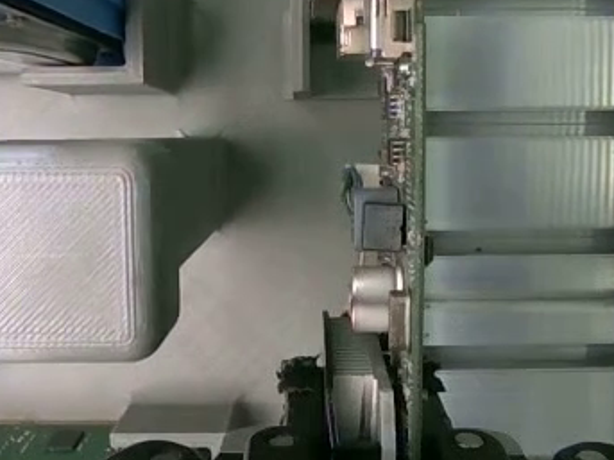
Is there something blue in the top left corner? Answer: Yes, partly in view
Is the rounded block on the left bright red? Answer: No, the rounded block on the left is grey.
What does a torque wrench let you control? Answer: How tightly a fastener is turned
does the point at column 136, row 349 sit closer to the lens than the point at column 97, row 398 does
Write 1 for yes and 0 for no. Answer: 1
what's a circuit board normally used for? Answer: mounting and connecting electronic components
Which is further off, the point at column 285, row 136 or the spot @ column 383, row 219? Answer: the point at column 285, row 136
